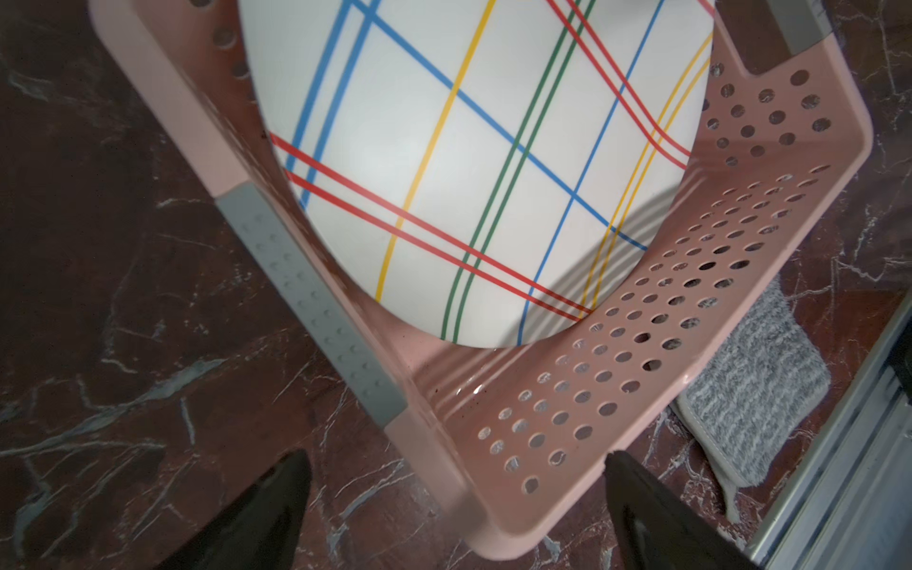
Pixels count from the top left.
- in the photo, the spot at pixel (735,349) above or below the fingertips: Above.
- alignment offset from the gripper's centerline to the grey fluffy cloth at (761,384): Right by 228 mm; down by 82 mm.
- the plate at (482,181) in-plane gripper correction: Right by 13 mm; up by 60 mm.
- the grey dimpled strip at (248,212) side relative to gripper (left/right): Left.
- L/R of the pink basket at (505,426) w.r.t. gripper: Right.
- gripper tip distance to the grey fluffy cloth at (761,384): 269 mm.
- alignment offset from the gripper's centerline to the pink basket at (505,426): Right by 26 mm; down by 51 mm.
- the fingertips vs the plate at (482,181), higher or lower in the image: Lower.
